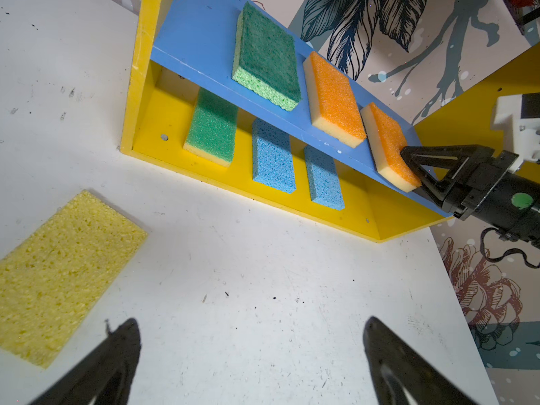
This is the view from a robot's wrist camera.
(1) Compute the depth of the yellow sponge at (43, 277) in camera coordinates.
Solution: The yellow sponge at (43, 277) sits about 17.1 centimetres away.
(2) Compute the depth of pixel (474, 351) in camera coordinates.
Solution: Pixel (474, 351) sits about 56.2 centimetres away.
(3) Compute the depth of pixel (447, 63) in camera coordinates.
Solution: Pixel (447, 63) sits about 54.4 centimetres away.
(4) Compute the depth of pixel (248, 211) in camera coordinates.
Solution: Pixel (248, 211) sits about 34.5 centimetres away.
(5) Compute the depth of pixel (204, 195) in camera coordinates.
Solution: Pixel (204, 195) sits about 31.1 centimetres away.
